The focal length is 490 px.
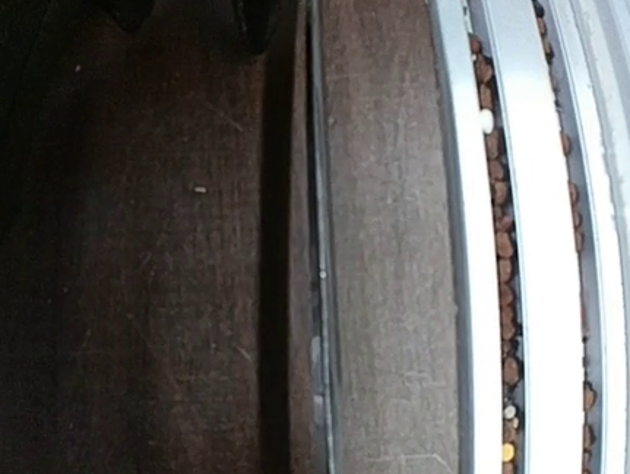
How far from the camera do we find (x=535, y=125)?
152 mm

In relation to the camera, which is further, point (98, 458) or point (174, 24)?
point (174, 24)

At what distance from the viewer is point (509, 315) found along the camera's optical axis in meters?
0.140

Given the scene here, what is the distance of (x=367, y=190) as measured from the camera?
144 mm

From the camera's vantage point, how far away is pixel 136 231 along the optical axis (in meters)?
0.137

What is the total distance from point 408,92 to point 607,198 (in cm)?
7.7

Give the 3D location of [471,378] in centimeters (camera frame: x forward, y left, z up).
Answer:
(13.5, -4.6, -4.1)

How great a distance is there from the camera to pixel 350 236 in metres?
0.141

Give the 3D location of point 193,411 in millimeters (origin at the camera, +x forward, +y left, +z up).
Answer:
(128, 34, -48)

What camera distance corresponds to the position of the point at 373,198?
143 mm

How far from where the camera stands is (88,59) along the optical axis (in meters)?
0.147

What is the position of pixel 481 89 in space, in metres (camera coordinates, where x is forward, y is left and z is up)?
(0.154, -0.055, 0.050)

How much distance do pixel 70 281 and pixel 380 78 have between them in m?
0.113

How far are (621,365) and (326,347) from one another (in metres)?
0.099

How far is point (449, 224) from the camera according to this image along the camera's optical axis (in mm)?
144

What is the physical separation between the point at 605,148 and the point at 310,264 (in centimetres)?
11.1

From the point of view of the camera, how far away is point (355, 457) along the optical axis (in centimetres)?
12.8

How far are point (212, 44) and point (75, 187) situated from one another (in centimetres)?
6.3

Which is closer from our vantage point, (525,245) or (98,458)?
(98,458)

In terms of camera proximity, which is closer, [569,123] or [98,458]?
[98,458]
